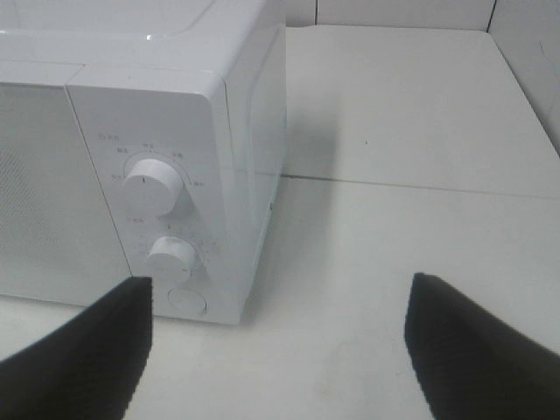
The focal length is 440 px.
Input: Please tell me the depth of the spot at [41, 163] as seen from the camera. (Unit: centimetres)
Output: About 32.1 centimetres.
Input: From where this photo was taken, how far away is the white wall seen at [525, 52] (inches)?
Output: About 31.2 inches.
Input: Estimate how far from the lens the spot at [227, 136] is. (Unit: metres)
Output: About 0.311 metres.
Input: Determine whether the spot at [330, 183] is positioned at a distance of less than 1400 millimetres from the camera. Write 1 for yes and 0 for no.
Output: 1
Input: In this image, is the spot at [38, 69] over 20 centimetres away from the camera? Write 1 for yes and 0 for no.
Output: 1
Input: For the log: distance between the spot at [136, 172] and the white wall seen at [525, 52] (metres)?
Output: About 0.771 metres.
